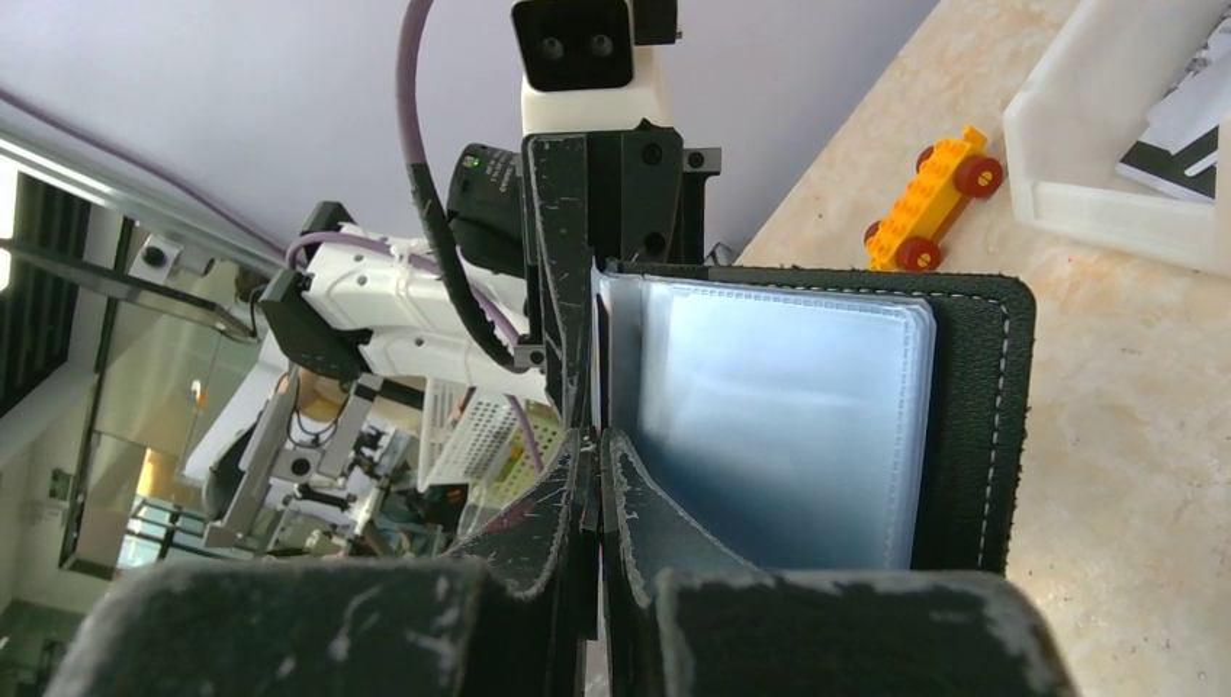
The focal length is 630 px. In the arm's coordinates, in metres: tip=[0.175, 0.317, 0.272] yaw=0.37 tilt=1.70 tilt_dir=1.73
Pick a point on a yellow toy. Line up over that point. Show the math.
Yellow toy: at (960, 177)
Spot straight below the gripper: below the image
Error right in the image ≈ 0.091 m
Error up in the image ≈ 0.301 m
Image right, in the arm's axes = (cos(yaw), sin(yaw)) = (cos(0.37), sin(0.37)) = (0.932, 0.362)
Image up, in the arm's axes = (-sin(yaw), cos(yaw)) = (-0.362, 0.932)
Move = error right · image right + error up · image up = 0.091 · (0.932, 0.362) + 0.301 · (-0.362, 0.932) = (-0.024, 0.313) m
Goal = tip + move = (0.175, 0.317) + (-0.024, 0.313) = (0.151, 0.630) m
Distance to move = √((-0.024)² + 0.313²) = 0.314 m
Lined up before the move (within 0.02 m)? 0.314 ≥ 0.02, so no
